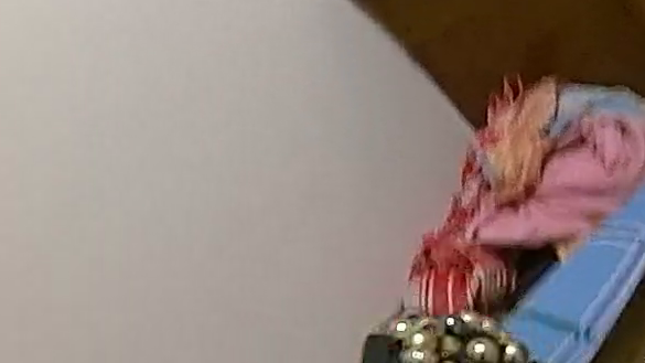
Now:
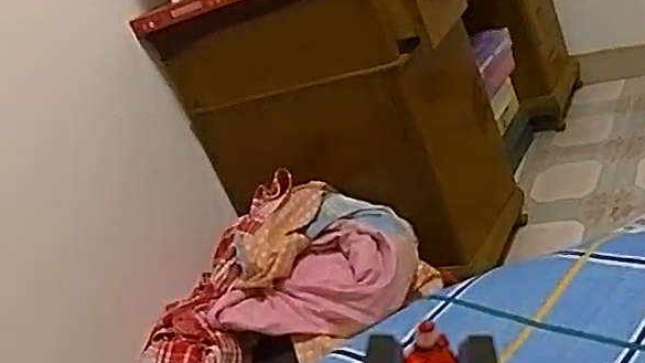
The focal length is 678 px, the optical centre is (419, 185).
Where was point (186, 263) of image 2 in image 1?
[437, 189]
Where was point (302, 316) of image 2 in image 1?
[559, 219]
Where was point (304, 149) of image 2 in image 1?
[528, 49]
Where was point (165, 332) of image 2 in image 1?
[425, 264]
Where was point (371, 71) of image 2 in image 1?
out of view
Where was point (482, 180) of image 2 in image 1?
out of view
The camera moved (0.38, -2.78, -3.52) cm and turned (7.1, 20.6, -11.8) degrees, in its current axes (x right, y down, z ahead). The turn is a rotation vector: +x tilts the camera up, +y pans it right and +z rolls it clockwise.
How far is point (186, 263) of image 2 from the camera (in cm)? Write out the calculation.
Same point in image 1: (437, 189)
Lens distortion: too large to triangulate
Depth by eye ~ 146.1 cm
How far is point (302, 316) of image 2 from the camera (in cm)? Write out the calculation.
Same point in image 1: (559, 219)
Lens distortion: small
Without the rotation = (559, 219) rotated by (-7.1, -20.6, 11.8) degrees = (295, 307)
Disparity in y = 307 - 316 = -9 px, too small to triangulate
Depth by eye ~ 124.5 cm
